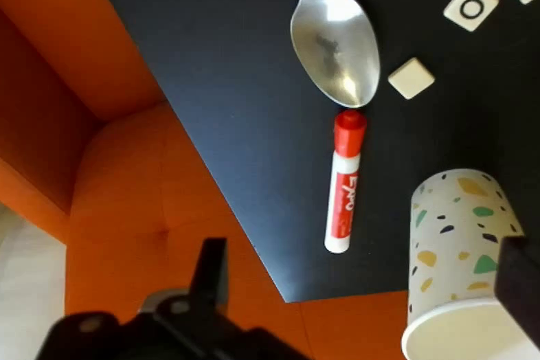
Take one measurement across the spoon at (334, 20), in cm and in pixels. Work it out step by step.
Physical size ≈ 4.0 cm
Edges: (290, 30), (366, 14)
Size in pixels = sqrt((366 - 290)^2 + (30 - 14)^2) = 78 px
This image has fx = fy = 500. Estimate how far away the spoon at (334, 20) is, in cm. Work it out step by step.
Depth = focal length * physical size / size in pixels = 500 * 4.0 / 78 = 25.6 cm
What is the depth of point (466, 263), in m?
0.269
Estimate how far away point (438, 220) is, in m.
0.304
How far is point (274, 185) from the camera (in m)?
0.360
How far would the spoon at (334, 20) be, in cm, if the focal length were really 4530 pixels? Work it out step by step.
Depth = focal length * physical size / size in pixels = 4530 * 4.0 / 78 = 232.3 cm
